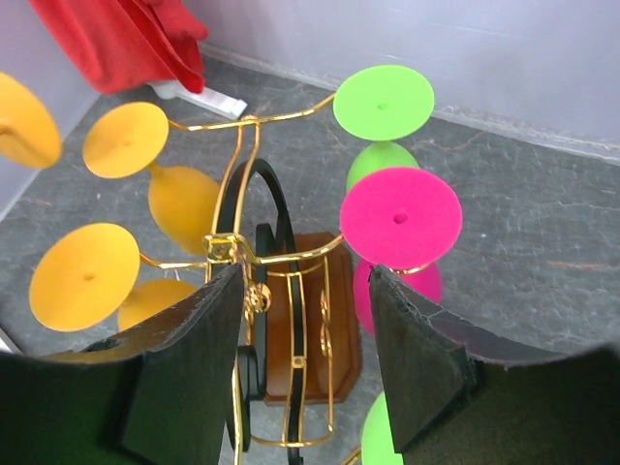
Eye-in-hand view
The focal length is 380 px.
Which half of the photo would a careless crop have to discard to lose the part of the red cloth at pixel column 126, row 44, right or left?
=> Left.
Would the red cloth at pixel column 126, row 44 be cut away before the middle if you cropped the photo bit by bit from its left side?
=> Yes.
